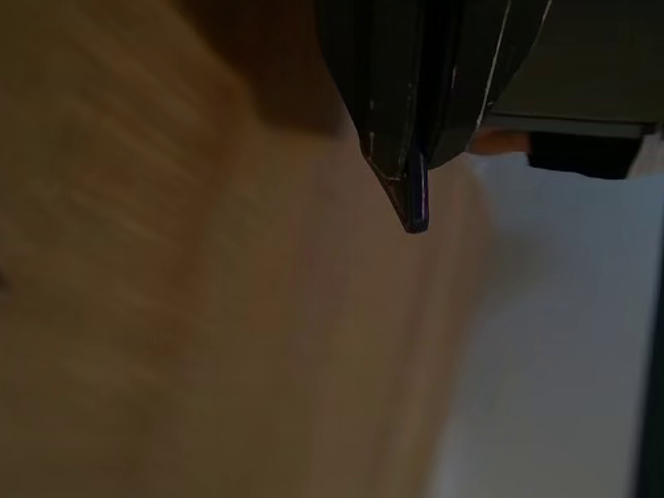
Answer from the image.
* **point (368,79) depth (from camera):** 71mm
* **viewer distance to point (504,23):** 64mm
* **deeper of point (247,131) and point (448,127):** Point (247,131)
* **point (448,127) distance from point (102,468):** 90mm
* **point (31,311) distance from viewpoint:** 86mm
